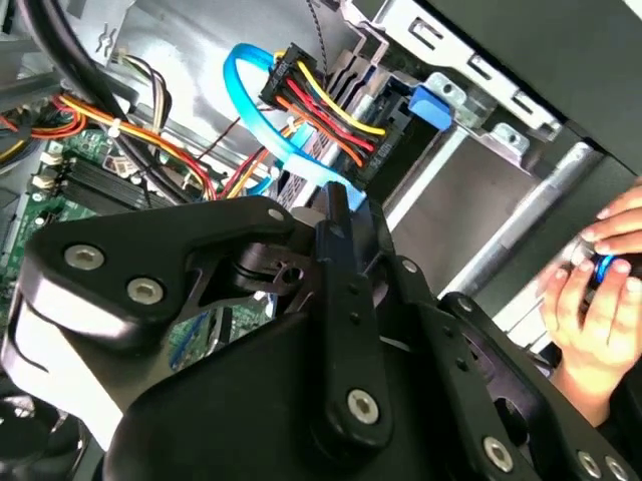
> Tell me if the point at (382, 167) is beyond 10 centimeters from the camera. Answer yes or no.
Yes
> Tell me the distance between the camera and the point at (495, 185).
21.6 centimeters
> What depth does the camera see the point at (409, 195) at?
17.3 centimeters
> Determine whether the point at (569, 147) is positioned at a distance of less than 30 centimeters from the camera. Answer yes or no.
Yes
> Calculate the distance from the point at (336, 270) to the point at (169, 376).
4.5 centimeters
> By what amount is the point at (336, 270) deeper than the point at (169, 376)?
3.0 centimeters
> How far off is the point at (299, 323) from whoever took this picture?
8.7 centimeters
